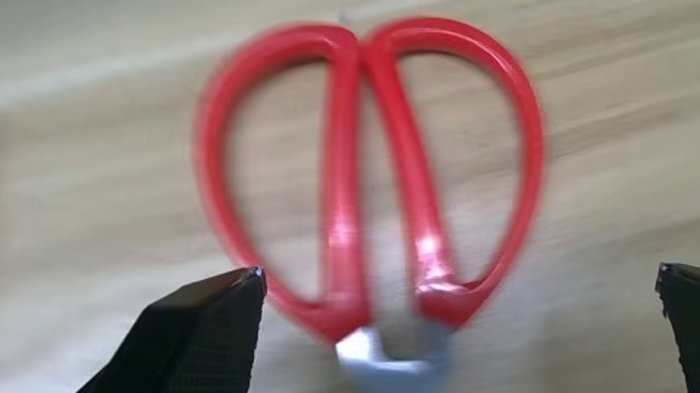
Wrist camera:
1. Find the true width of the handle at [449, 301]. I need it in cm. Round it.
~4 centimetres
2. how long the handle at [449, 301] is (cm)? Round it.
~8 centimetres
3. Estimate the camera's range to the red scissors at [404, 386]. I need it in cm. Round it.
~14 centimetres
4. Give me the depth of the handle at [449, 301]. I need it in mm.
~145 millimetres
